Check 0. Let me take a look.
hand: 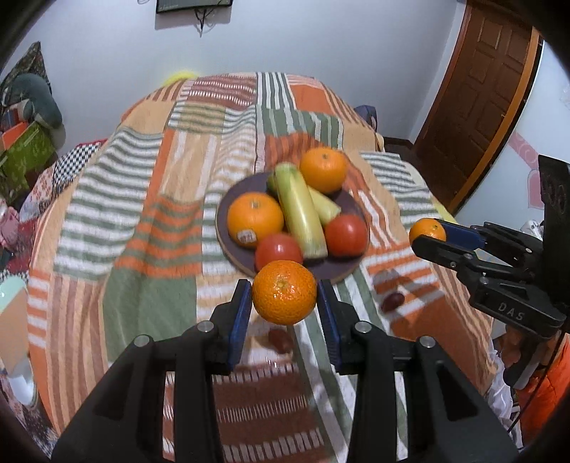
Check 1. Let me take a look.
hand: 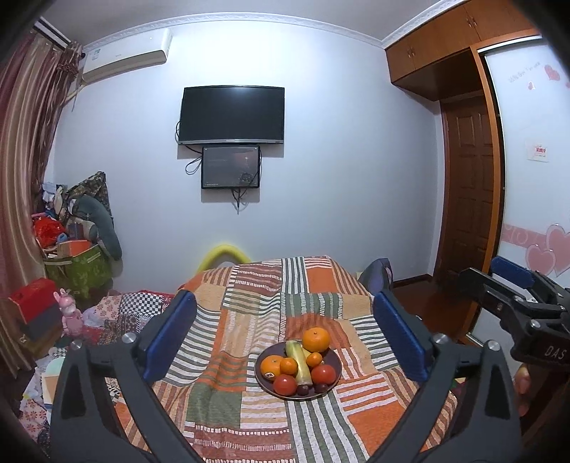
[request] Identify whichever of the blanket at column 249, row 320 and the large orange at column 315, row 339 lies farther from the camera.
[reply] the blanket
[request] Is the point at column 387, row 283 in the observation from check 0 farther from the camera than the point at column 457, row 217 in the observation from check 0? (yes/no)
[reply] no
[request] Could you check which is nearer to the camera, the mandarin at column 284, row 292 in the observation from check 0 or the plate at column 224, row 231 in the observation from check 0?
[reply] the mandarin
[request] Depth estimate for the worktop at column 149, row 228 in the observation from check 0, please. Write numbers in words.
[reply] nine inches
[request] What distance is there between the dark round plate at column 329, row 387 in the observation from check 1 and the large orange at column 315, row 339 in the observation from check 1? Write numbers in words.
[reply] five inches
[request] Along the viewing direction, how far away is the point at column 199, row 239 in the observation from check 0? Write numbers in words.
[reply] nine inches
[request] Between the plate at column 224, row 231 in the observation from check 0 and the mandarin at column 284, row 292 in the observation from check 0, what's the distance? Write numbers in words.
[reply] six inches
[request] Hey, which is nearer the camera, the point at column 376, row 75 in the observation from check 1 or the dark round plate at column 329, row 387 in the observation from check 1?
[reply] the dark round plate at column 329, row 387 in the observation from check 1
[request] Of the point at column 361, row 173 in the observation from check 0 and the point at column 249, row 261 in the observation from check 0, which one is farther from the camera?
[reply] the point at column 361, row 173 in the observation from check 0
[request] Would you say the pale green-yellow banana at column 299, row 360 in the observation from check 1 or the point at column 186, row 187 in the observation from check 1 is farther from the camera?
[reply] the point at column 186, row 187 in the observation from check 1
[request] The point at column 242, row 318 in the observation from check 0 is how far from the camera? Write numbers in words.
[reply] four inches
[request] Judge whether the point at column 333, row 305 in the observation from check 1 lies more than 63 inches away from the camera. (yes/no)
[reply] no
